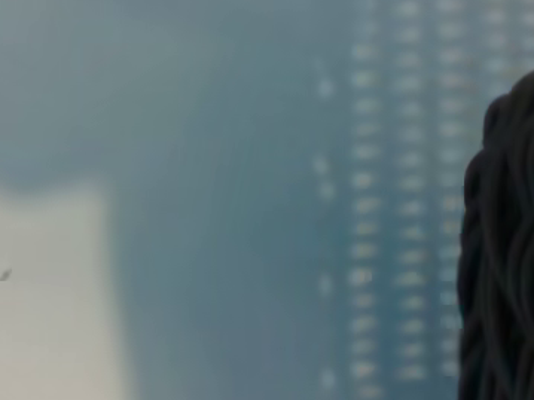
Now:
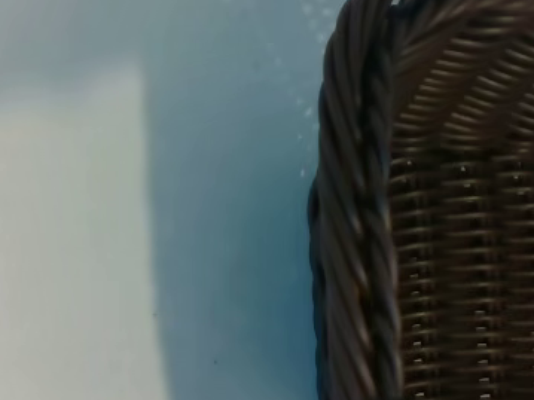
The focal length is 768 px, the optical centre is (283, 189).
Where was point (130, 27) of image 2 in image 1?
out of view
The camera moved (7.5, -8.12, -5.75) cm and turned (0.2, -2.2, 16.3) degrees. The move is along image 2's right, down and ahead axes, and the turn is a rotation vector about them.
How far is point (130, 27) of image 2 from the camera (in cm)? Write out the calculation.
Same point in image 1: out of view, so can't triangulate
Depth by eye: about 21.9 cm
